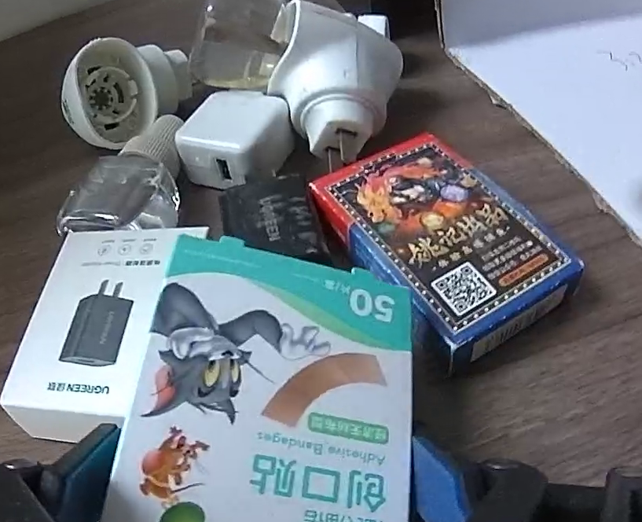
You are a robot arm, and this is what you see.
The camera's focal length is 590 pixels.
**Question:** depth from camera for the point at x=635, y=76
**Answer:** 0.283 m

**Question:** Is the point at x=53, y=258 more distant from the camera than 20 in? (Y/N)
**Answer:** N

